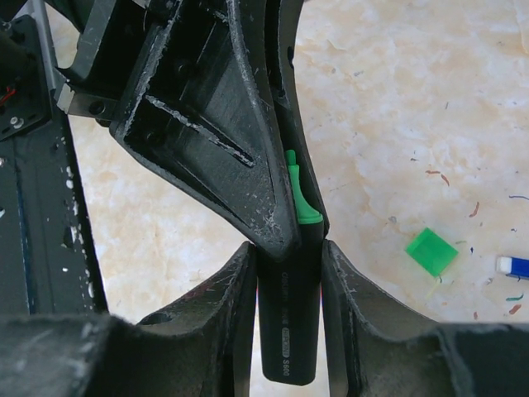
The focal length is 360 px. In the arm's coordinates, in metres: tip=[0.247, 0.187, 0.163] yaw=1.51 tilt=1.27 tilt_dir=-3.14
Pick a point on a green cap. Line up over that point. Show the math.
Green cap: at (309, 217)
Where the gripper would land: (291, 250)
Error right in the picture ≈ 0.011 m
Error up in the picture ≈ 0.008 m
Picture right, in the arm's axes = (cos(yaw), sin(yaw)) = (cos(1.51), sin(1.51)) = (0.061, 0.998)
Picture up, in the arm's axes = (-sin(yaw), cos(yaw)) = (-0.998, 0.061)
Move = error right · picture right + error up · picture up = 0.011 · (0.061, 0.998) + 0.008 · (-0.998, 0.061) = (-0.007, 0.011) m
New position = tip + move = (0.247, 0.187) + (-0.007, 0.011) = (0.240, 0.198) m
Distance to move = √((-0.007)² + 0.011²) = 0.013 m
Already lined up (within 0.02 m)? 0.013 < 0.02, so yes
